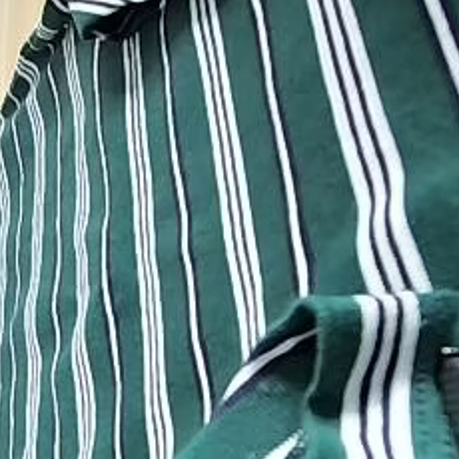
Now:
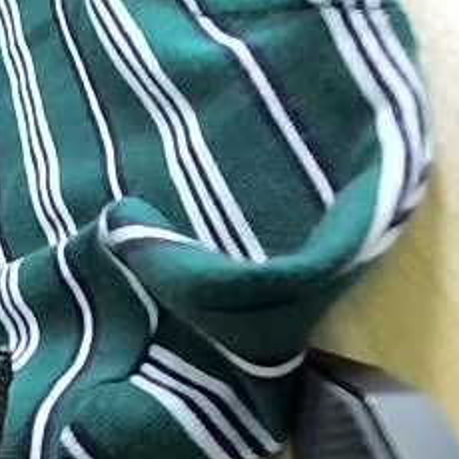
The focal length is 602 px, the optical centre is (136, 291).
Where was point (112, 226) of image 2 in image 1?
moved
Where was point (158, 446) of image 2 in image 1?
moved
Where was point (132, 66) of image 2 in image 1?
out of view
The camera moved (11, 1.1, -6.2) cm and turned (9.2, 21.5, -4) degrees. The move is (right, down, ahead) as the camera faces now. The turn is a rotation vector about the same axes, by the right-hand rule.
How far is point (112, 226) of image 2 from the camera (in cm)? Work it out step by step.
In image 1: it moved, so can't triangulate
Estimated depth ≈ 9.8 cm
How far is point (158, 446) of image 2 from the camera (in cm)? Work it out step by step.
In image 1: it moved, so can't triangulate
Estimated depth ≈ 9.2 cm
